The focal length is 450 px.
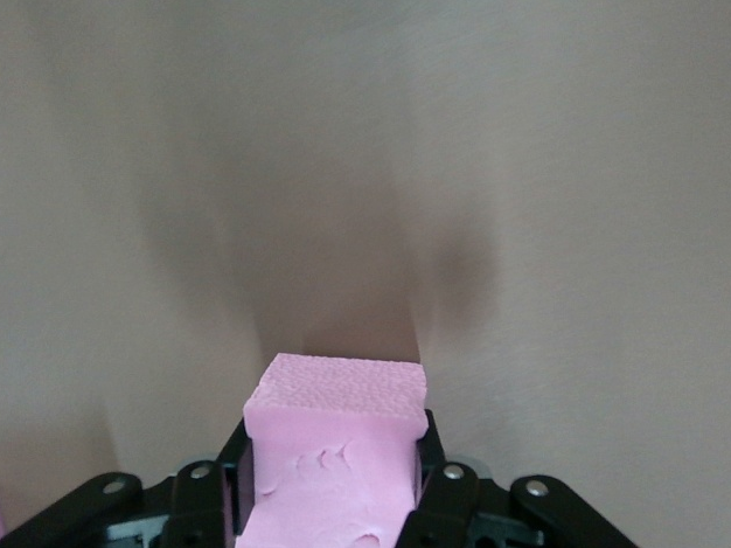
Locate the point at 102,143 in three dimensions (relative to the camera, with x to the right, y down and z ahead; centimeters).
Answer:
(-11.2, -5.6, 19.1)

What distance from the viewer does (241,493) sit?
12.4cm

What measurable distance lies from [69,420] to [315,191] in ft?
0.538

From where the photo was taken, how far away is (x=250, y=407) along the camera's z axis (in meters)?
0.130

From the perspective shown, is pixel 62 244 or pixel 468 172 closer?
pixel 468 172

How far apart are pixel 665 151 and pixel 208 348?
20.0 cm

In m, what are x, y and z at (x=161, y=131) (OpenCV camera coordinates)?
(-0.085, -0.059, 0.188)

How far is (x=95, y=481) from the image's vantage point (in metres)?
0.108

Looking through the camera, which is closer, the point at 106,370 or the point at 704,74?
the point at 704,74

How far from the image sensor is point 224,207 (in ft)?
0.621

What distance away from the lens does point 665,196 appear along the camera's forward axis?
168 mm

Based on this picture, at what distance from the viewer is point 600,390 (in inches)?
7.18

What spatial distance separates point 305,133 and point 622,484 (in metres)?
0.196

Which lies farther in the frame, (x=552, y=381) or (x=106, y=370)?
(x=106, y=370)

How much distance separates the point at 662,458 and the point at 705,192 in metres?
0.108

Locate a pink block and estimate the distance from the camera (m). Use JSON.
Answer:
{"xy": [334, 460], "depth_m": 0.129}

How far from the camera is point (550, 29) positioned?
6.46 inches

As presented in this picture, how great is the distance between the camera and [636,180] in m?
0.169
